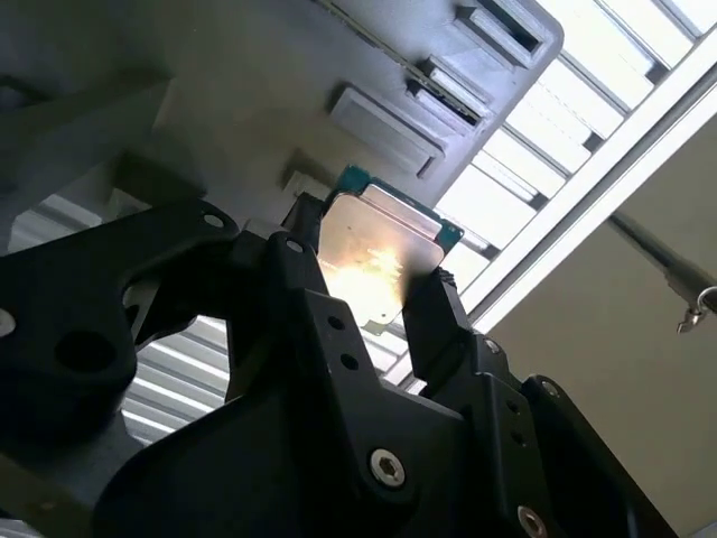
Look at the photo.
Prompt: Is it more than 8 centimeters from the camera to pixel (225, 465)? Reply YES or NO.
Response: NO

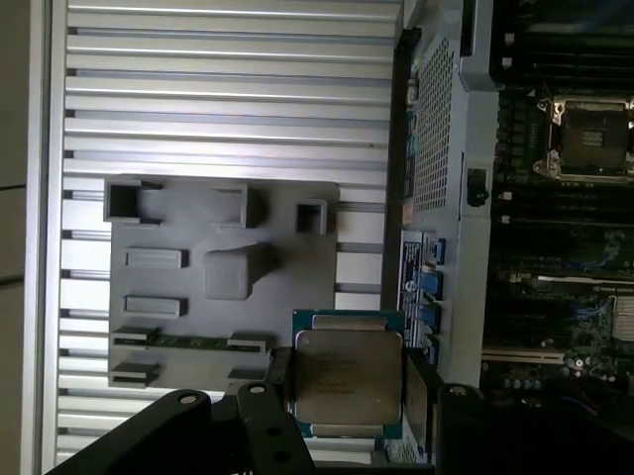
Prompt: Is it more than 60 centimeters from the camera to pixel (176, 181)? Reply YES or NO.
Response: NO

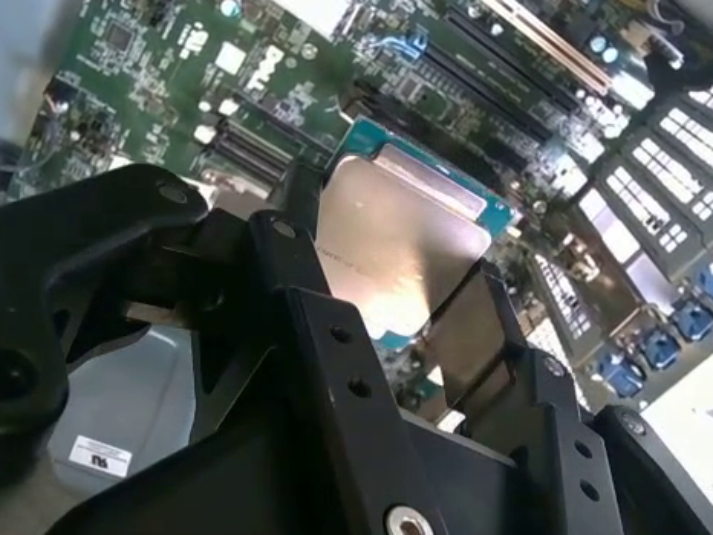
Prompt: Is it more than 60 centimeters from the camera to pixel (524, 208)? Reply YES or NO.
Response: NO

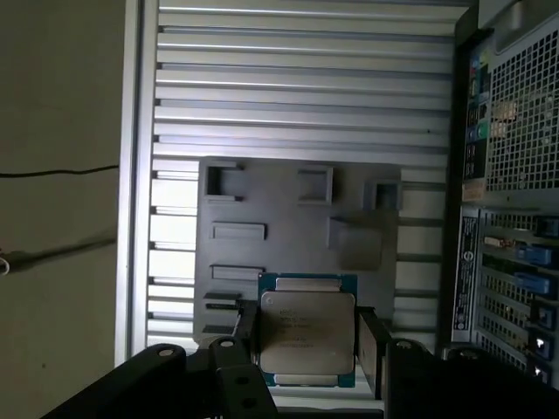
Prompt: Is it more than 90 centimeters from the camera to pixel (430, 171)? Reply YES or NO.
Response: NO

